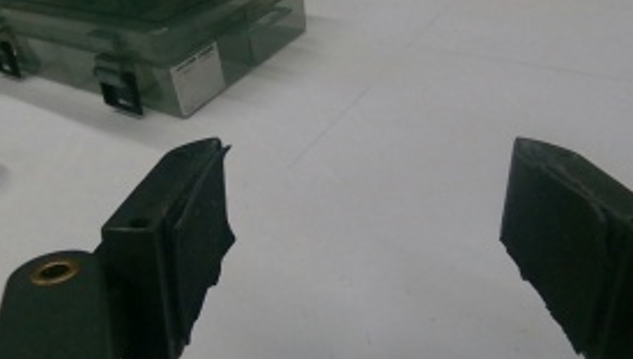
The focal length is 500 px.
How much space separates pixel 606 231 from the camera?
0.072 metres

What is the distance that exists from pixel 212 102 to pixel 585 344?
23.9cm

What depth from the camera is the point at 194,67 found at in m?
0.263

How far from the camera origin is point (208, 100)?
0.920 ft

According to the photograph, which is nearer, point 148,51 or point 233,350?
point 233,350

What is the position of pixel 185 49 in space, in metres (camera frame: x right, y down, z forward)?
(-0.067, -0.066, 0.254)

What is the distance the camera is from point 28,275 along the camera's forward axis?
6.8 cm

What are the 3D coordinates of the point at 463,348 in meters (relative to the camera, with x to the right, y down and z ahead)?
(0.045, 0.052, 0.155)

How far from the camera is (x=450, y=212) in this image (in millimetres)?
199

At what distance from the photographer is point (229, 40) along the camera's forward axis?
0.279m

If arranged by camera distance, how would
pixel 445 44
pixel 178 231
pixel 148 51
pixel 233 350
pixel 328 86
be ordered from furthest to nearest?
1. pixel 445 44
2. pixel 328 86
3. pixel 148 51
4. pixel 233 350
5. pixel 178 231

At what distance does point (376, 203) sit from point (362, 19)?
194mm

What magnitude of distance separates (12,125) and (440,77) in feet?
0.804

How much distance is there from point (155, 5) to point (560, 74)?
0.238 m

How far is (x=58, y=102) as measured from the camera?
301 mm

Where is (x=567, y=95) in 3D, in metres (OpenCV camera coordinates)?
(0.131, -0.044, 0.257)

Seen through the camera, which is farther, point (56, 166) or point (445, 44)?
point (445, 44)

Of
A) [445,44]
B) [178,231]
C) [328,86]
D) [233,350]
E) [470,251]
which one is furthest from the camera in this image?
[445,44]

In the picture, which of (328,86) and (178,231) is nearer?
(178,231)

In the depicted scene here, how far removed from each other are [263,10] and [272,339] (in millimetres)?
203

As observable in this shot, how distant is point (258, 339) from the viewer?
0.164 m

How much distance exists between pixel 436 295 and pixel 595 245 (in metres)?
0.100

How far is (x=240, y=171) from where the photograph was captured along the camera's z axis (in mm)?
231
